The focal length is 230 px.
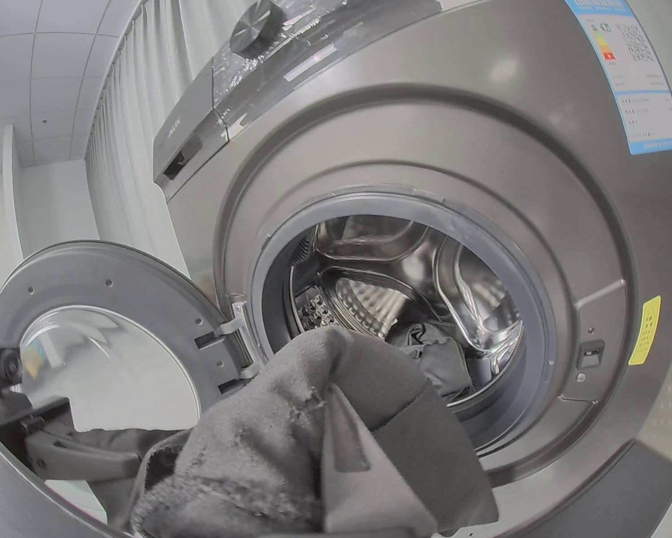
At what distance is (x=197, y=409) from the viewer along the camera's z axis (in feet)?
0.877

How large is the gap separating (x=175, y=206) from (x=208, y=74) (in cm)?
20.4

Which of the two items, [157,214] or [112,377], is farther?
[157,214]

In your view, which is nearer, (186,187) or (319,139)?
(319,139)

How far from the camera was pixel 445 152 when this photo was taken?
138 mm

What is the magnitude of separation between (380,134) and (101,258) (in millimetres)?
339

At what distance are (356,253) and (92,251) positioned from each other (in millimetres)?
480

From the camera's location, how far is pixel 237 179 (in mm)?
224

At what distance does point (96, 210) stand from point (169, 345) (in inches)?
149.15

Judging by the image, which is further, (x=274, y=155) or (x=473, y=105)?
(x=274, y=155)

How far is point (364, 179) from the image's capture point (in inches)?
6.78

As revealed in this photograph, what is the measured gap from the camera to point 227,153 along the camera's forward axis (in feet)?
0.704

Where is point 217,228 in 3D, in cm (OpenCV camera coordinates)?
(-14.8, -5.0, 26.8)

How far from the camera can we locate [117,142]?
4.575ft

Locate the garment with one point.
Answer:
(268, 443)

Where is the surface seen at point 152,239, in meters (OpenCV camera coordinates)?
(-1.408, -0.219, 1.460)

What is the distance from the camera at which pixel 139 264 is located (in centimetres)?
23.4

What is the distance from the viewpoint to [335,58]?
13.4cm
